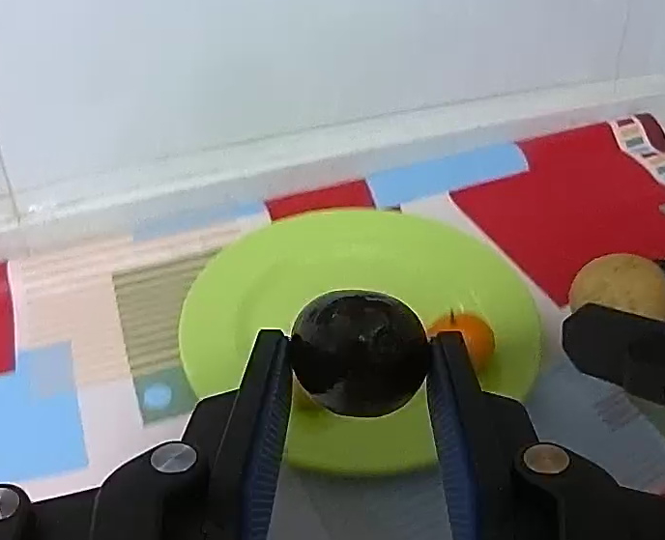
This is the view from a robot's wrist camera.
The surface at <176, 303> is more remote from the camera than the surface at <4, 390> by 6.1 centimetres.
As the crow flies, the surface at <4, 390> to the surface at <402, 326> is 31.4 centimetres.
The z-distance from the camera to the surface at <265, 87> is 41.8 centimetres.
